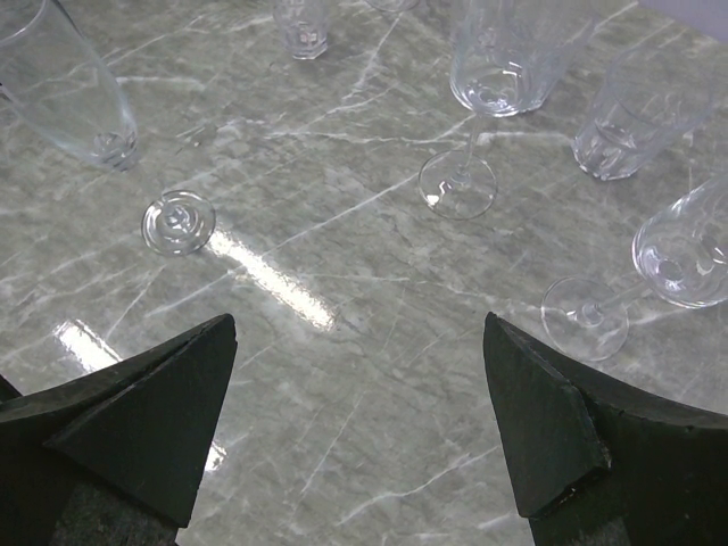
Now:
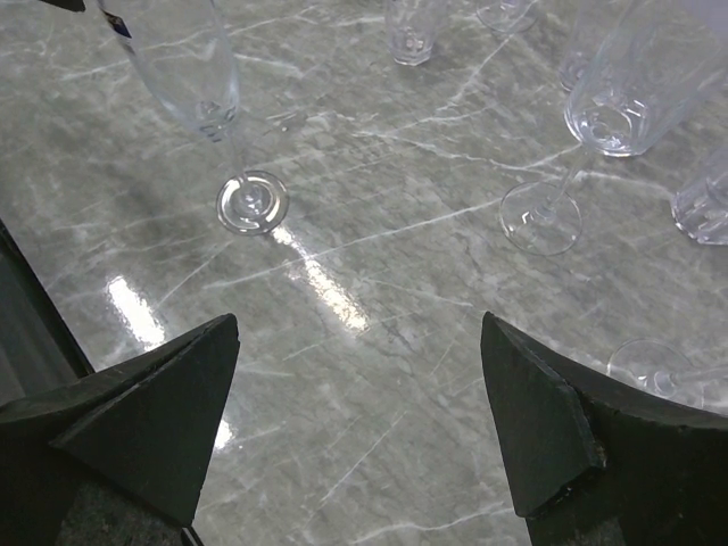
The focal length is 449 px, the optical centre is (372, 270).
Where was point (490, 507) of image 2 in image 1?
[459, 461]
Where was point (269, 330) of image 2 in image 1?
hidden
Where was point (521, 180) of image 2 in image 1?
[434, 152]
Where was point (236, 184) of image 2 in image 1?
[157, 208]
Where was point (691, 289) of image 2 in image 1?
[602, 223]
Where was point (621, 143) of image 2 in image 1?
[507, 104]
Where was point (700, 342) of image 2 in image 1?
[617, 270]
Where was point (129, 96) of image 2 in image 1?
[27, 138]
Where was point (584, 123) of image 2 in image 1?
[471, 91]
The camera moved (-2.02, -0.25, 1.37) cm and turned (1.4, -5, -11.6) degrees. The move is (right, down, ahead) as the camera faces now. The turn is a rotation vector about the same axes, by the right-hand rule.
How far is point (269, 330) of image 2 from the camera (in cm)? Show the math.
Match in image 1: hidden, so can't triangulate
Estimated depth ≈ 36.4 cm
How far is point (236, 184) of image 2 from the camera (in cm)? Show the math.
Match in image 1: (157, 208)
Lens distortion: small
With the camera's turn undone = (157, 208) rotated by (-1.4, 5, 11.6) degrees = (219, 185)
Parallax in x = 219 - 236 = -17 px
Pixels from centre = 219 - 372 = -153 px
Depth = (focal length * move right - pixels from centre * move ahead) / parallax = (449 * (-2.02) - (-153) * 1.37) / (-17) = (-906.98 - (-209.61)) / (-17) = -697.37 / (-17) = 41.0 cm
